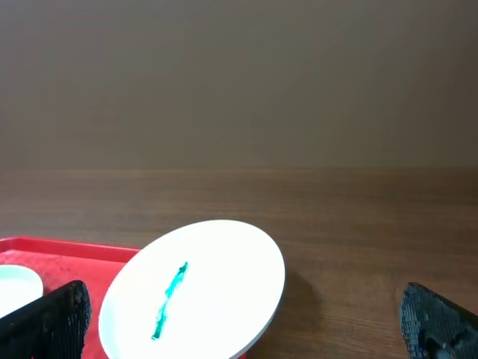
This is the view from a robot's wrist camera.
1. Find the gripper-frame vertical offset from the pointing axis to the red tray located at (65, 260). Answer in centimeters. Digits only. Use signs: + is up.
-20.2
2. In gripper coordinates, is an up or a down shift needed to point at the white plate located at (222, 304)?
down
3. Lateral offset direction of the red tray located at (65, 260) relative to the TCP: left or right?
left
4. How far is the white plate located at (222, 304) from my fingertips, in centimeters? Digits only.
23.6
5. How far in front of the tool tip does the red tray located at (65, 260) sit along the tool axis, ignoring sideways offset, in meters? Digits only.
0.265
